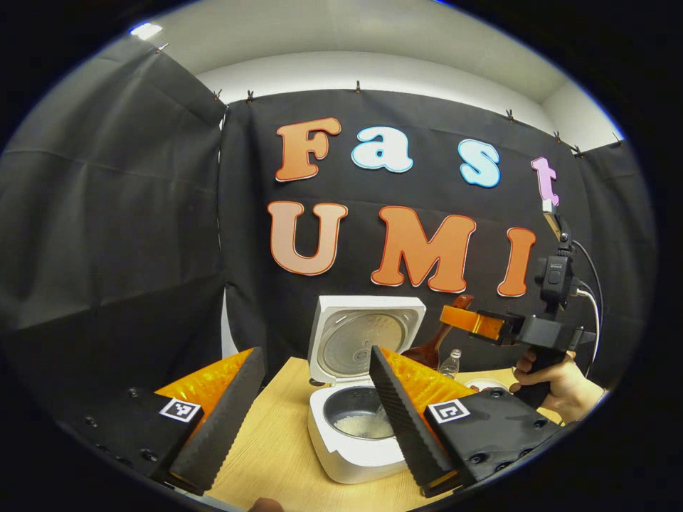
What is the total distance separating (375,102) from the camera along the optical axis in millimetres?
760

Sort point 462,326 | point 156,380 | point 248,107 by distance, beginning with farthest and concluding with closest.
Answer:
1. point 248,107
2. point 156,380
3. point 462,326

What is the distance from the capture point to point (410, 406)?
7.9cm

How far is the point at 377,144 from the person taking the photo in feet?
2.53

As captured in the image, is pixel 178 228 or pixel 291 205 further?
pixel 291 205

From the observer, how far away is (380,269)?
0.79 metres

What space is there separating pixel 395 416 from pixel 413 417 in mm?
21

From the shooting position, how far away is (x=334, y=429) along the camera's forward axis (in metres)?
0.31

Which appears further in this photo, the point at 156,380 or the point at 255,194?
the point at 255,194

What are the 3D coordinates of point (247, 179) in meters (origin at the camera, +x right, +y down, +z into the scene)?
(-0.392, -0.377, 0.866)

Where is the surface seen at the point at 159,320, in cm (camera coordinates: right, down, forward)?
(-56.3, 23.3, 51.9)

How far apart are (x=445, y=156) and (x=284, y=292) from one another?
2.918ft

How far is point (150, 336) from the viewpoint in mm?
471

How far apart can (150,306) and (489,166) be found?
132.6cm

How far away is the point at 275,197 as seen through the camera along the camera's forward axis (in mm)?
849

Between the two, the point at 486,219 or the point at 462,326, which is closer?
the point at 462,326

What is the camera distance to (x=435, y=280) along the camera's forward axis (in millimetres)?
765

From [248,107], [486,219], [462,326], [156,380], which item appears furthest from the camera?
[248,107]

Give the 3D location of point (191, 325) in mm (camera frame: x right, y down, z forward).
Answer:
(-558, 301, 687)

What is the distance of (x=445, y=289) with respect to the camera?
0.76 metres

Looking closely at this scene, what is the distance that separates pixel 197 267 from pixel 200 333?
0.31 metres

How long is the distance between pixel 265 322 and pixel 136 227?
0.71 m

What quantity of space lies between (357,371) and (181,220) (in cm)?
76.5
